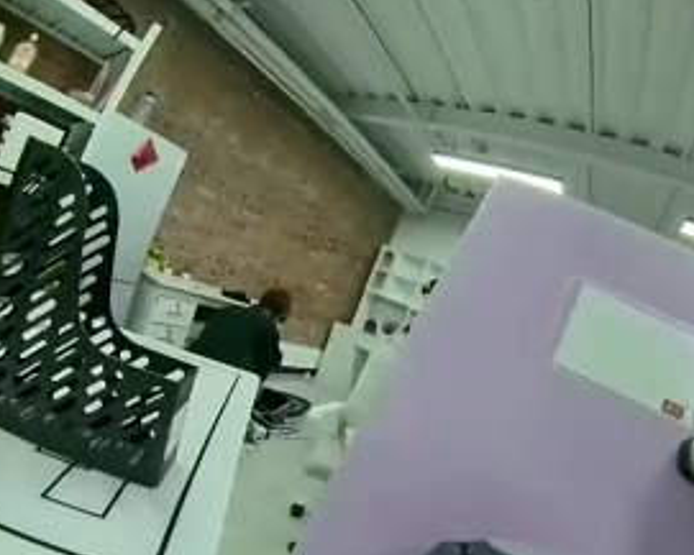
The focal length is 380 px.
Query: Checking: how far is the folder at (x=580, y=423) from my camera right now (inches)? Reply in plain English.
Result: The folder at (x=580, y=423) sits 6.4 inches from the camera.
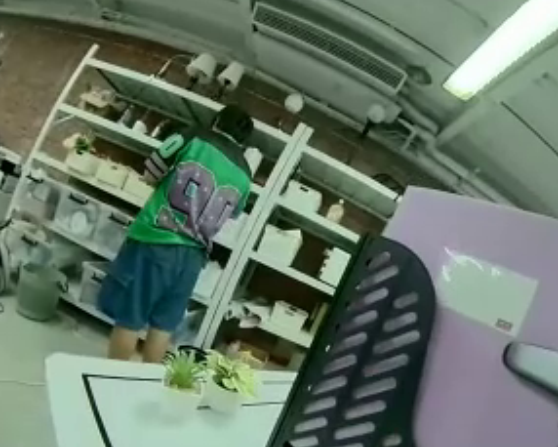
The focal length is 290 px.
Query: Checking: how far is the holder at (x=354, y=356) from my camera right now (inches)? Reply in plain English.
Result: The holder at (x=354, y=356) sits 10.3 inches from the camera.
